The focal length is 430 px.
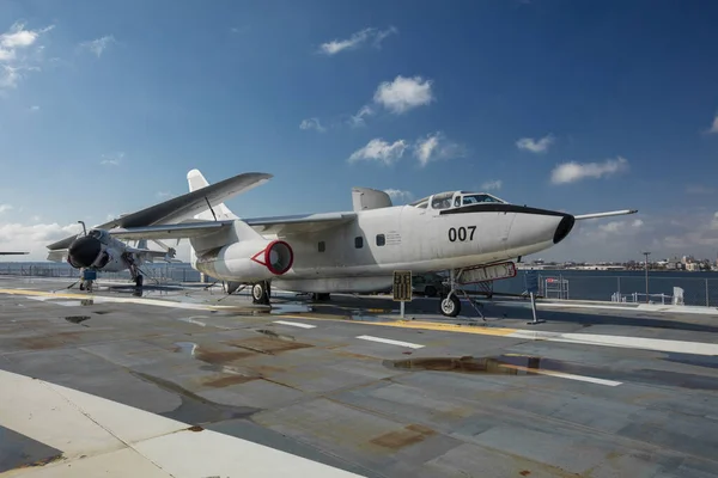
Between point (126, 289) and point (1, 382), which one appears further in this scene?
point (126, 289)

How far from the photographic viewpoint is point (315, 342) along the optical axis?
873 cm

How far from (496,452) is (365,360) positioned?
144 inches

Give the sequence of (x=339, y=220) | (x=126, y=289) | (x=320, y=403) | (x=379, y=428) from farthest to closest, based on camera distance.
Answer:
(x=126, y=289), (x=339, y=220), (x=320, y=403), (x=379, y=428)

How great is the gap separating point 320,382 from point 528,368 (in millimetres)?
3160

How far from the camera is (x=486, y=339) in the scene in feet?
29.5

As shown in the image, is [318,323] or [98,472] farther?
[318,323]

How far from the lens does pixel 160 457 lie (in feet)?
11.0

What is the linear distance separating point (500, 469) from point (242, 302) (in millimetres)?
16741

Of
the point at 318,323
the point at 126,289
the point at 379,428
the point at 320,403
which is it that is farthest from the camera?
the point at 126,289

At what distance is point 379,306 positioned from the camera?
17.1 m

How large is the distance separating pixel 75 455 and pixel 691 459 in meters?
4.82

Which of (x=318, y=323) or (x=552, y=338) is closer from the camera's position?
(x=552, y=338)

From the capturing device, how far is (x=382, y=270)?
14.5 metres

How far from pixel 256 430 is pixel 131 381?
263cm

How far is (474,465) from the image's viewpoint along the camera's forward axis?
328 centimetres

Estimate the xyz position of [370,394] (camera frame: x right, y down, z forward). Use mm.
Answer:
(135, 1849, 5102)

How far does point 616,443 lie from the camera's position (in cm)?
371

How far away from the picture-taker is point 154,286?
3388cm

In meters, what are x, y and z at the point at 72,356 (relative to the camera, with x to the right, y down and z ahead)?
(-4.77, 1.96, 7.17)

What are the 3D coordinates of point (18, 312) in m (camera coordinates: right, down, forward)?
(-11.10, 2.40, 14.05)

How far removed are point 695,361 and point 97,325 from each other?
12838 millimetres

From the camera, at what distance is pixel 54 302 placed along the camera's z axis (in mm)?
17812
